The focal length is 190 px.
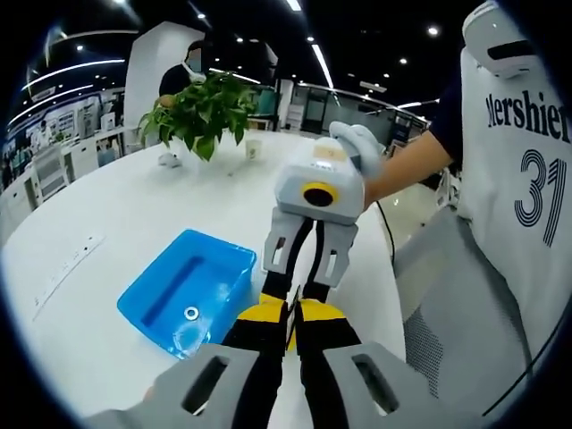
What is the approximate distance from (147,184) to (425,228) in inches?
29.34

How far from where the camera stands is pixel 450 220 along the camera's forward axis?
25.6 centimetres

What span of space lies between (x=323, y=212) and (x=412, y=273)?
273mm

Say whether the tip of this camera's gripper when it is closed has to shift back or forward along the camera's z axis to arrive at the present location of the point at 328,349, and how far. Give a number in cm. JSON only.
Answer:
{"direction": "back", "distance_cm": 6.0}

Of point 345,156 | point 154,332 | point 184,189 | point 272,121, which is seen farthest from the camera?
point 272,121

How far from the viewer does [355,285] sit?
0.284 m

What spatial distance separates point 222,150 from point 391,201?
9.178 feet

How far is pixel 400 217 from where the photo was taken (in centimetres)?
234.5

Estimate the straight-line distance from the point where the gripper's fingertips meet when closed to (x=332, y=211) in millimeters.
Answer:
79

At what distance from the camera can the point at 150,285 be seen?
0.182 meters

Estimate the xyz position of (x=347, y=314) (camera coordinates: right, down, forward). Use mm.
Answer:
(83, 142, 236)

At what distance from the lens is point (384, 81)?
3.704 metres

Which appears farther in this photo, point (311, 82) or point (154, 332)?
point (311, 82)

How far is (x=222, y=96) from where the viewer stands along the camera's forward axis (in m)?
0.464

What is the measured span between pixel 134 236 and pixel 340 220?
37.6 centimetres

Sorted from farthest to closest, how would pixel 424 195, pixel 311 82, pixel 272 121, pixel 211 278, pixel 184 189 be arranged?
pixel 311 82 → pixel 424 195 → pixel 272 121 → pixel 184 189 → pixel 211 278

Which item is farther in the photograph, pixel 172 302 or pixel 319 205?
pixel 172 302

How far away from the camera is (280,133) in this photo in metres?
1.573

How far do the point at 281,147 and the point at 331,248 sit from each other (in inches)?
40.46

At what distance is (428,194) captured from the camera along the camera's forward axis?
12.208 ft

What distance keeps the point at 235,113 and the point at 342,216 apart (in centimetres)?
47.8

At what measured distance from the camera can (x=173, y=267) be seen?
230mm

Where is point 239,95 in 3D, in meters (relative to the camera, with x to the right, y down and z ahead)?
(-0.157, -0.374, 0.486)

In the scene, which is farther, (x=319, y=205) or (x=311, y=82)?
(x=311, y=82)

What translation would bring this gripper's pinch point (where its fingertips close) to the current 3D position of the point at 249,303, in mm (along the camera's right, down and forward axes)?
(-58, 62, 119)

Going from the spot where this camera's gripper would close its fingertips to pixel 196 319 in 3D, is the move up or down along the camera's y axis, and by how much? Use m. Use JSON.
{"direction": "down", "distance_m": 0.072}

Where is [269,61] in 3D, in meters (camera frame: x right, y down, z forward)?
(-0.190, -1.458, 1.338)
